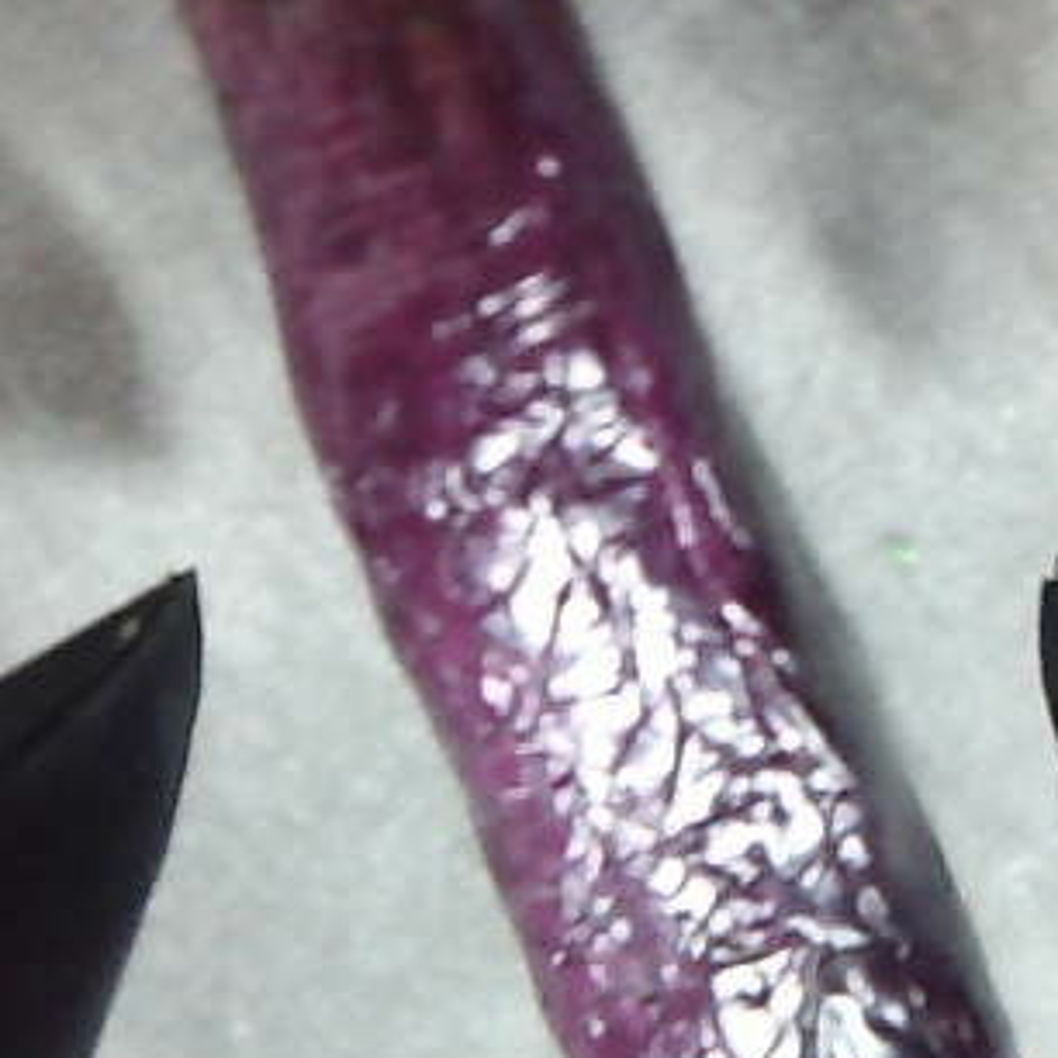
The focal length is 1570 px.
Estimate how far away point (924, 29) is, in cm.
14.8
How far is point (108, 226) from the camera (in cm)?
14.3
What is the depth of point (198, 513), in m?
0.15
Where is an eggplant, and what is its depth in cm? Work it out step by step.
Pixel: (544, 509)
Edges: (301, 416), (675, 262)
Size in pixels = √((675 − 301)² + (416 − 262)²) = 404 px
Actual size ≈ 3.3 cm
Depth = focal length × actual size ÷ size in pixels = 1570 × 3.3 ÷ 404 = 12.8 cm
